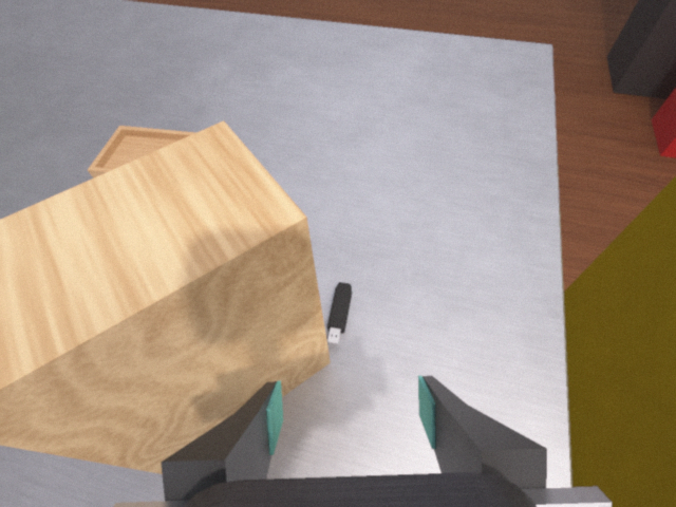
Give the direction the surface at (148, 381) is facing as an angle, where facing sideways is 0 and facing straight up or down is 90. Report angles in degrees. 0°
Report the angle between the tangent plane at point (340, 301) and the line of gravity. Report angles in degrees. 90°
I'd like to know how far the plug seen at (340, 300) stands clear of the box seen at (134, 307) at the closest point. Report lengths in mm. 6 mm
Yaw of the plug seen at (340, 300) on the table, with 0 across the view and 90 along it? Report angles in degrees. 79°
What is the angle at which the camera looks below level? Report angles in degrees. 57°
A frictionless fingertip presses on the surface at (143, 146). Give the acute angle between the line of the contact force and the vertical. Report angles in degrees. 0°
